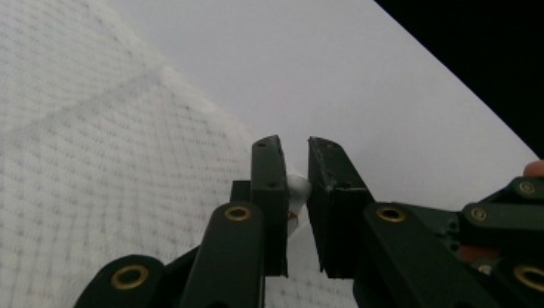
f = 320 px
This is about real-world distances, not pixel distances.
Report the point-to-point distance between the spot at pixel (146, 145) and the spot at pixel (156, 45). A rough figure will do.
69 millimetres
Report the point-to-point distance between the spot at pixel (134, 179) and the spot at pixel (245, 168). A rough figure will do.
56 millimetres
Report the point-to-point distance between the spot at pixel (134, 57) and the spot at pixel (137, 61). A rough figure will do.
3 millimetres
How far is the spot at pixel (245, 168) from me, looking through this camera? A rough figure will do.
172 millimetres
